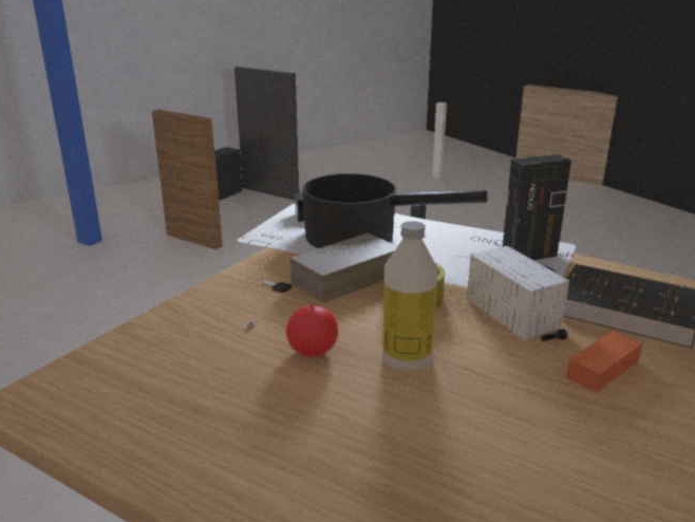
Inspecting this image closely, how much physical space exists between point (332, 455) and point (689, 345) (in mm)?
530

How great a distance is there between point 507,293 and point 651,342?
207mm

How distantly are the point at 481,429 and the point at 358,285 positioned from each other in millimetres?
368

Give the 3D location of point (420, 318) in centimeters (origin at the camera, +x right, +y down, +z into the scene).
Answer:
(9.1, 7.1, 84.2)

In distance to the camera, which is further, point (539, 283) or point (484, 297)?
point (484, 297)

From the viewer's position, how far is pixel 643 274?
44.49 inches

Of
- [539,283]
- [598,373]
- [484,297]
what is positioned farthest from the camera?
[484,297]

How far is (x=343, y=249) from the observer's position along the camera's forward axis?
3.614ft

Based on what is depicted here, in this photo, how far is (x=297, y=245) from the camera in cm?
123.4

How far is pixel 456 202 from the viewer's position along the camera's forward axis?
1150 millimetres

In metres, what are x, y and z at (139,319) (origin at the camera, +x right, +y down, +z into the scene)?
(-0.301, 0.085, 0.992)

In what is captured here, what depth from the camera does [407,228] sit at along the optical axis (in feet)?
2.668

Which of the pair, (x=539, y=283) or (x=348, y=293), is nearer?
(x=539, y=283)

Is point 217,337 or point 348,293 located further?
point 348,293

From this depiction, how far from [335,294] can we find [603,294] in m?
0.400

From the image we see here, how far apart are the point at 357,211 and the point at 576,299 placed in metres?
0.391

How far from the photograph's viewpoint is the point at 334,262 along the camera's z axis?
105.8cm

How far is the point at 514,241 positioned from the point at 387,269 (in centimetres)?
39.0

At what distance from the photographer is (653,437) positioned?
2.465ft

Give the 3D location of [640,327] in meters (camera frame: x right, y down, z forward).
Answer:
(0.411, 0.093, 0.948)

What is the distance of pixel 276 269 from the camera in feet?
3.752

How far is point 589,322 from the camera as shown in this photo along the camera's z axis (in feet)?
3.224

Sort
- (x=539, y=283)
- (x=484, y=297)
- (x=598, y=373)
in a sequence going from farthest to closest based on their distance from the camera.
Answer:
(x=484, y=297)
(x=539, y=283)
(x=598, y=373)
